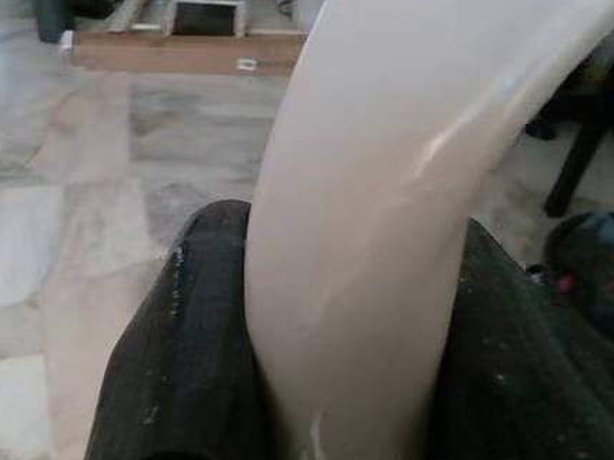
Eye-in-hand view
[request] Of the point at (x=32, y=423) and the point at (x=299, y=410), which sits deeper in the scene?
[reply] The point at (x=32, y=423)
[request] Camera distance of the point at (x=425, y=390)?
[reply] 6.4 cm
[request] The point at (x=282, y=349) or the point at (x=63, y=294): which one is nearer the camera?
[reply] The point at (x=282, y=349)
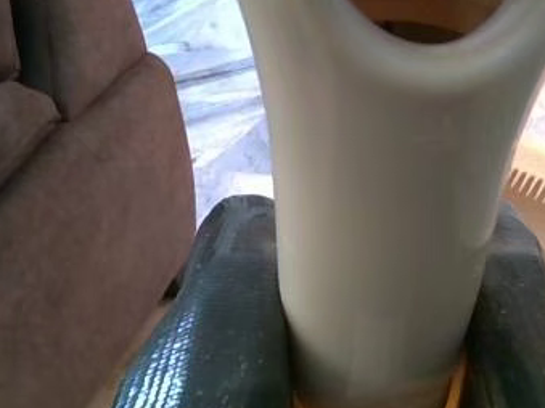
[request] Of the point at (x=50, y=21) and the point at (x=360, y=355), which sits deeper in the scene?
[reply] The point at (x=50, y=21)
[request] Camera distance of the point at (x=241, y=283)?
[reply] 6.7 cm
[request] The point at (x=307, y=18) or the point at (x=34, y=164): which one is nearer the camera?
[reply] The point at (x=307, y=18)
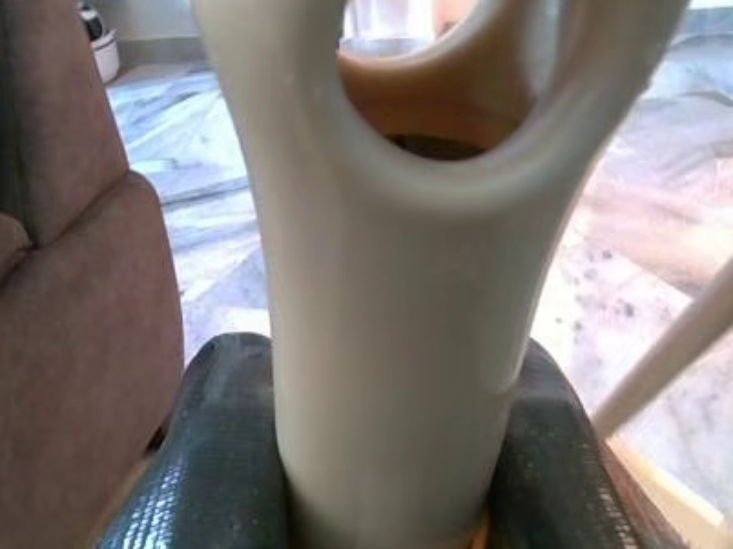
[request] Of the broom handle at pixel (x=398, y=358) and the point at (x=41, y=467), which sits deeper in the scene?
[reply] The point at (x=41, y=467)
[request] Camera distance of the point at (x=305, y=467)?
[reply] 6.3 cm
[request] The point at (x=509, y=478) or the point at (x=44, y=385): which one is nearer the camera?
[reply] The point at (x=509, y=478)
